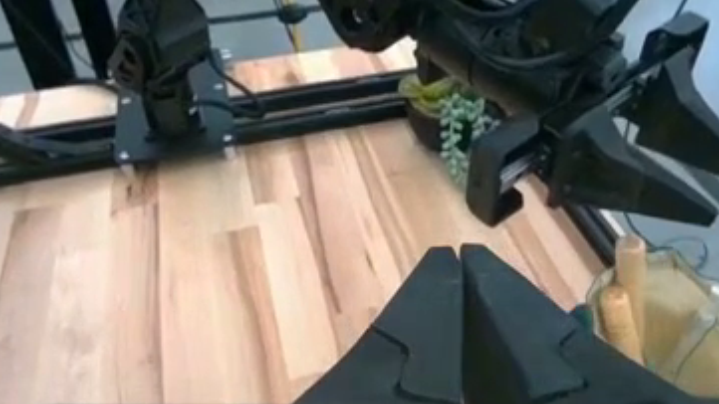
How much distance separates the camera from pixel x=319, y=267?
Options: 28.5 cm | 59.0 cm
59.0 cm

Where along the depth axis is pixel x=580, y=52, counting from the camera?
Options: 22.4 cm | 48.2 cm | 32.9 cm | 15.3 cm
32.9 cm

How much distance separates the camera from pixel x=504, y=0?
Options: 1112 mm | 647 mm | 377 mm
377 mm

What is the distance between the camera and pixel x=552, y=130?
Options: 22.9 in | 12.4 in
12.4 in

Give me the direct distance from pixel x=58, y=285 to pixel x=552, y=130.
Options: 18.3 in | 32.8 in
18.3 in

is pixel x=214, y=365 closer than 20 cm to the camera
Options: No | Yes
No

